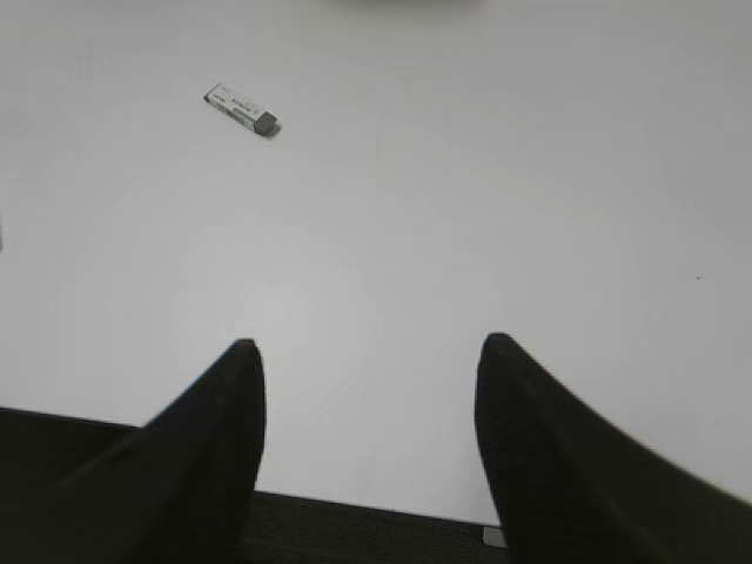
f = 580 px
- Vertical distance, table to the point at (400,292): 0 mm
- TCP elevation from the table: 212 mm
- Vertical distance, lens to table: 332 mm
